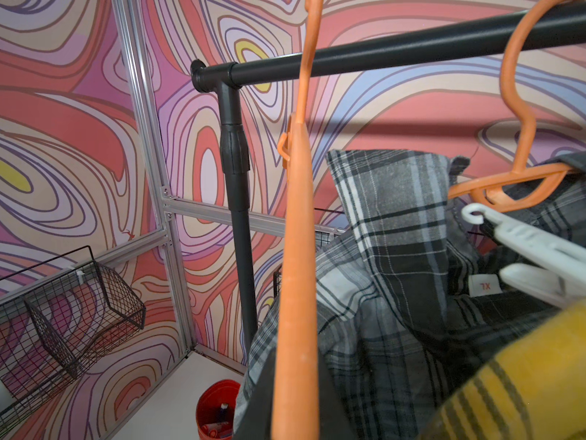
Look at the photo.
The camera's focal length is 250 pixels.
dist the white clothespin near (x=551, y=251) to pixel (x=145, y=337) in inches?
About 33.3 inches.

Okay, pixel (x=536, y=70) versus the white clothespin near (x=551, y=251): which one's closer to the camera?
The white clothespin near (x=551, y=251).

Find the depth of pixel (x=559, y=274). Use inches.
About 3.9 inches.

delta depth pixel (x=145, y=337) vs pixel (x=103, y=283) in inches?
About 5.7 inches.

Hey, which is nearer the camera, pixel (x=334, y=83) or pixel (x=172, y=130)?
Pixel (x=334, y=83).

